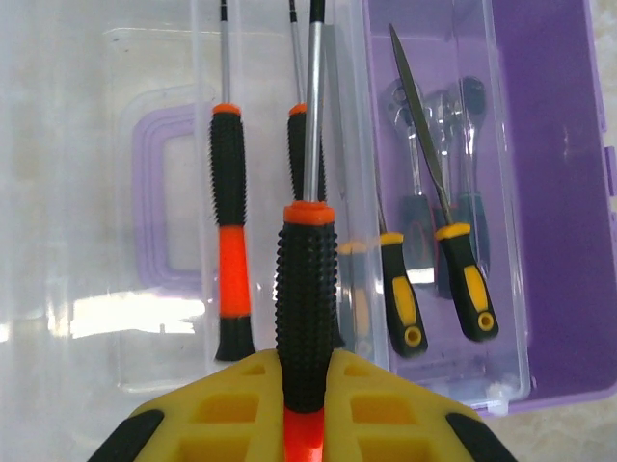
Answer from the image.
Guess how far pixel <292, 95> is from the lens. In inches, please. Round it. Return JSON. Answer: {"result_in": 11}
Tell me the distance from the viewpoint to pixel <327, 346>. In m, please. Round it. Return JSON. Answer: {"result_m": 0.08}
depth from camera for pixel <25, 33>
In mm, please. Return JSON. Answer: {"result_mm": 240}
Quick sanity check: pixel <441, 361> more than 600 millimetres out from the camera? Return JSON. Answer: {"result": false}
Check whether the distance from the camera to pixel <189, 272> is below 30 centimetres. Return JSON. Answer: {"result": true}
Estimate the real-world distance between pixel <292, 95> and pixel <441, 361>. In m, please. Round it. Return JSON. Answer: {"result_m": 0.22}
